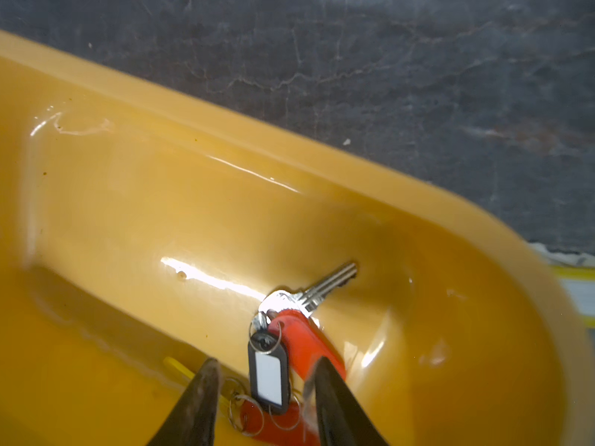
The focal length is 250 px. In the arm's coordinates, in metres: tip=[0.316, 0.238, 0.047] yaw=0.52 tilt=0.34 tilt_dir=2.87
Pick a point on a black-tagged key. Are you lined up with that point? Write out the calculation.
Black-tagged key: pixel (267, 366)
Where the gripper would land: (284, 317)
Error right in the picture ≈ -0.007 m
Error up in the picture ≈ -0.027 m
Picture right, in the arm's axes = (cos(yaw), sin(yaw)) = (cos(0.52), sin(0.52)) = (0.868, 0.497)
Picture up, in the arm's axes = (-sin(yaw), cos(yaw)) = (-0.497, 0.868)
Move = error right × picture right + error up × picture up = -0.007 × (0.868, 0.497) + (-0.027) × (-0.497, 0.868) = (0.007, -0.027) m
Goal = tip + move = (0.316, 0.238) + (0.007, -0.027) = (0.323, 0.211) m
Length of the move = √(0.007² + (-0.027)²) = 0.028 m
Lined up (within 0.02 m)? 0.028 ≥ 0.02, so no
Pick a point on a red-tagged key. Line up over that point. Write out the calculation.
Red-tagged key: pixel (305, 342)
Where the gripper would land: (284, 317)
Error right in the picture ≈ 0.011 m
Error up in the picture ≈ -0.012 m
Picture right, in the arm's axes = (cos(yaw), sin(yaw)) = (cos(0.52), sin(0.52)) = (0.868, 0.497)
Picture up, in the arm's axes = (-sin(yaw), cos(yaw)) = (-0.497, 0.868)
Move = error right × picture right + error up × picture up = 0.011 × (0.868, 0.497) + (-0.012) × (-0.497, 0.868) = (0.016, -0.005) m
Goal = tip + move = (0.316, 0.238) + (0.016, -0.005) = (0.332, 0.233) m
Length of the move = √(0.016² + (-0.005)²) = 0.017 m
Lined up before the move (within 0.02 m)? 0.017 < 0.02, so yes
